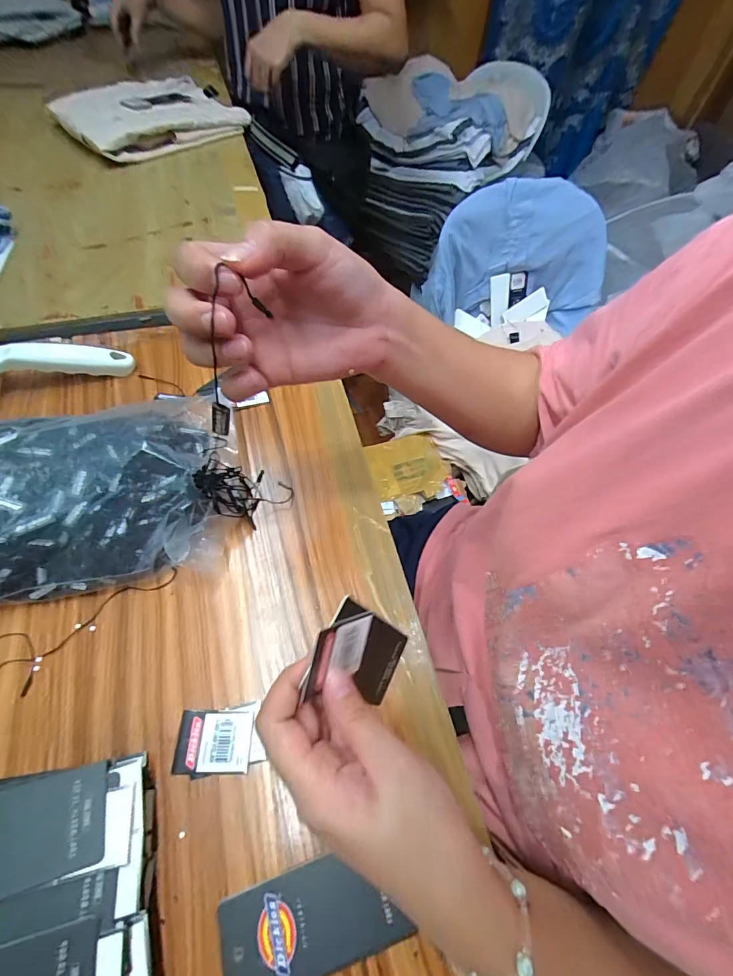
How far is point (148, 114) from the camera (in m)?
0.657
